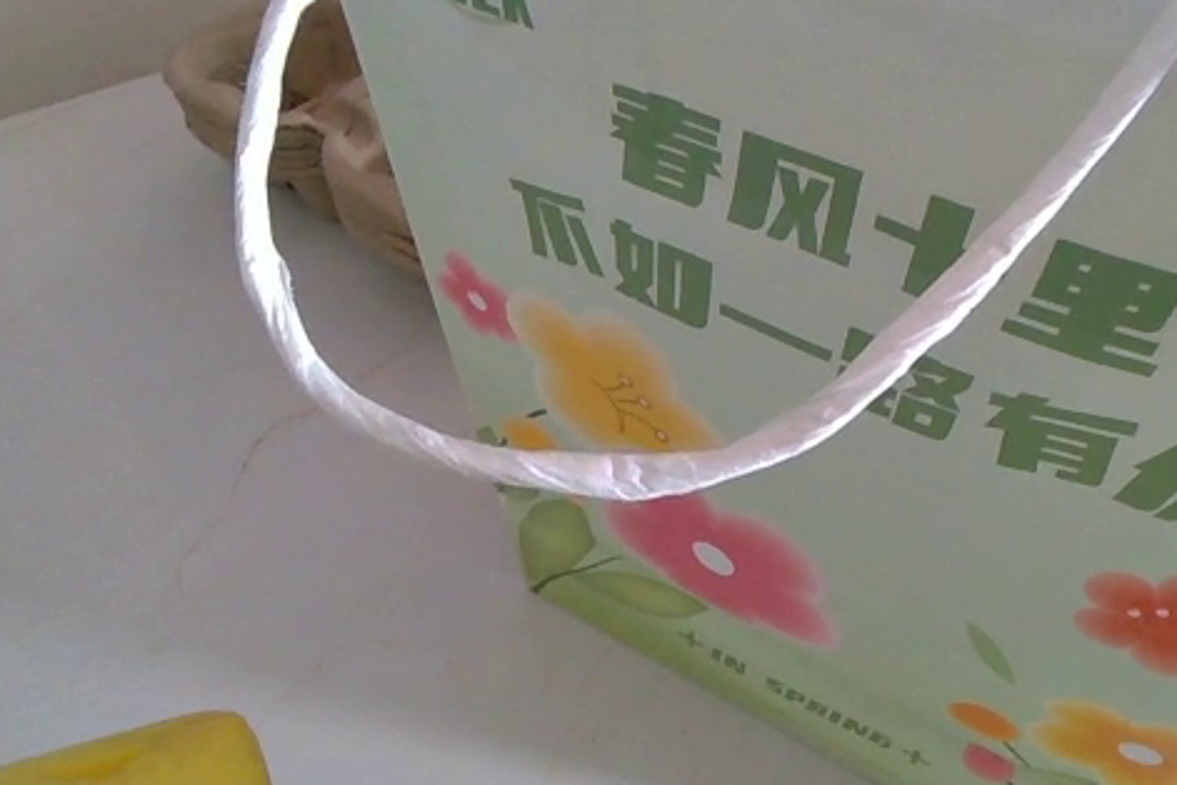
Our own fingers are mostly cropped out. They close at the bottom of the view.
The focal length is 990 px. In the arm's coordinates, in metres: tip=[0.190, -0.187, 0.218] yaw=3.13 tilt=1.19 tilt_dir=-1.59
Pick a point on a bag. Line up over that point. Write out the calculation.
Bag: pixel (740, 96)
Going straight down, the gripper lands: below the picture
Gap right in the picture ≈ -0.001 m
Gap up in the picture ≈ 0.084 m
Picture right, in the arm's axes = (cos(yaw), sin(yaw)) = (cos(3.13), sin(3.13)) = (-1.000, 0.012)
Picture up, in the arm's axes = (-sin(yaw), cos(yaw)) = (-0.012, -1.000)
Move = gap right * picture right + gap up * picture up = -0.001 * (-1.000, 0.012) + 0.084 * (-0.012, -1.000) = (0.000, -0.084) m
New position = tip + move = (0.190, -0.187) + (0.000, -0.084) = (0.190, -0.271) m
Length of the move = sqrt(0.000^2 + (-0.084)^2) = 0.084 m
Lined up before moving (within 0.02 m)? 0.084 >= 0.02, so no
